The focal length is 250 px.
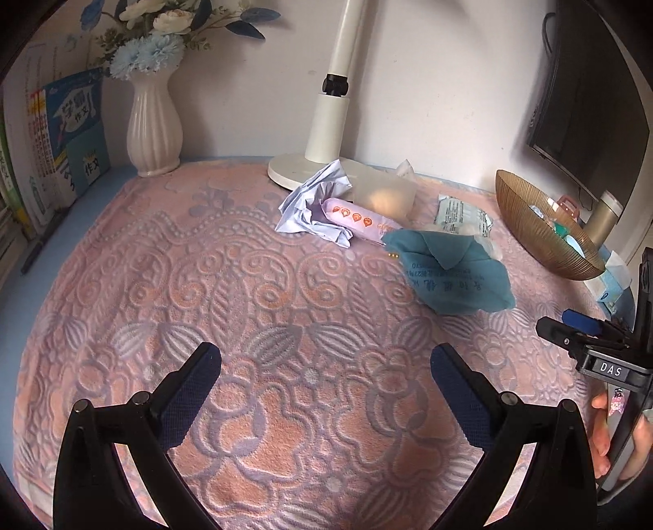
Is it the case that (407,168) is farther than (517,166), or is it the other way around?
(517,166)

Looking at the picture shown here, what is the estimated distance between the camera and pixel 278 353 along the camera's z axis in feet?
0.476

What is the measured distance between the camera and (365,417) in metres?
0.125

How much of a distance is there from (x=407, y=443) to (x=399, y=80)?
46.4 cm

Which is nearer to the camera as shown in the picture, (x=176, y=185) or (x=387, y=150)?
(x=176, y=185)

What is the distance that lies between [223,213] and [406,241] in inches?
6.76

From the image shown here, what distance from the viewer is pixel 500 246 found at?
0.290 metres

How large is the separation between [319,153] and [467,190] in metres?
0.323

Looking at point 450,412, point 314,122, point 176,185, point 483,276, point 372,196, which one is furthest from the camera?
point 314,122

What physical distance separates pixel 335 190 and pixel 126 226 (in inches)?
8.40

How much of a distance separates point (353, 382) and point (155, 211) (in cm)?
24.6

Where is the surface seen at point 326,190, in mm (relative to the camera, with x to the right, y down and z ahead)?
(2, -72, 211)

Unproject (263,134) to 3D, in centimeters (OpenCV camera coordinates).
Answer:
(-9.7, -22.5, 35.9)

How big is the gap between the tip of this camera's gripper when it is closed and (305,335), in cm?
2.9

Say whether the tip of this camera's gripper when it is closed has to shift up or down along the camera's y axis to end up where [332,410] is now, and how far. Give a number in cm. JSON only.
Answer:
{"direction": "down", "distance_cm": 4.2}

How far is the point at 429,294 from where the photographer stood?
178 millimetres

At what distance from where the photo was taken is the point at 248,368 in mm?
135

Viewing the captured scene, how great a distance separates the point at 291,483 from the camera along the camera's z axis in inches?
3.64

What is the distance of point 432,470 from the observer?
102 mm

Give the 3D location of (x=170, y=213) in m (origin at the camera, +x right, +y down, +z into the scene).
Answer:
(-0.156, -0.060, 0.217)

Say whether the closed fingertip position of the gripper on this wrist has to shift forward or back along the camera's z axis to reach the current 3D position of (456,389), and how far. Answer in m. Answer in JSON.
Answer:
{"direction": "back", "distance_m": 0.054}

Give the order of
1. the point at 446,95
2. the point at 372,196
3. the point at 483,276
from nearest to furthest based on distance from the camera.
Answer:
the point at 483,276, the point at 372,196, the point at 446,95

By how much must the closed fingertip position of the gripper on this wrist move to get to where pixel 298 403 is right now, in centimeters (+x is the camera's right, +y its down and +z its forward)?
(-1.4, 3.8, -0.5)

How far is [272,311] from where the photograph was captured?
0.541ft

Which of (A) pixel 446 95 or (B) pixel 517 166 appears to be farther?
(B) pixel 517 166

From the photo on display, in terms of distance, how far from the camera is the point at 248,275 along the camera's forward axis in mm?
182

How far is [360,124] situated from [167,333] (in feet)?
1.322
